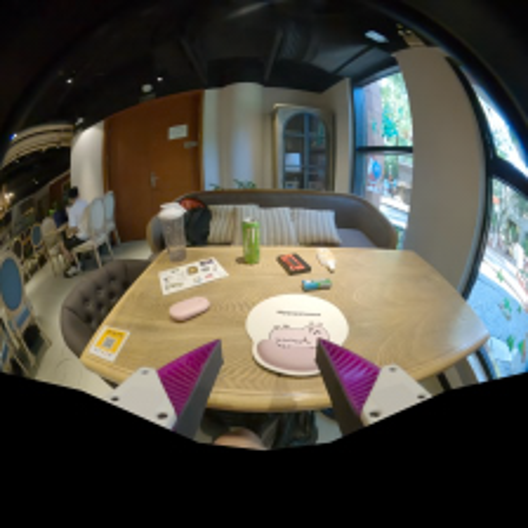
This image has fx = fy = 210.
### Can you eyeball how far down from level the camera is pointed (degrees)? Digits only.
28

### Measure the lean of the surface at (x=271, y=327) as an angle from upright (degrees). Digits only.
88

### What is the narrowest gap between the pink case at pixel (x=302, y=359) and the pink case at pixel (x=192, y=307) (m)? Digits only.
0.169

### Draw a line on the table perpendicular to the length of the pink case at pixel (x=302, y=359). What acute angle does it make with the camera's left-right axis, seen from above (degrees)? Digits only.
71

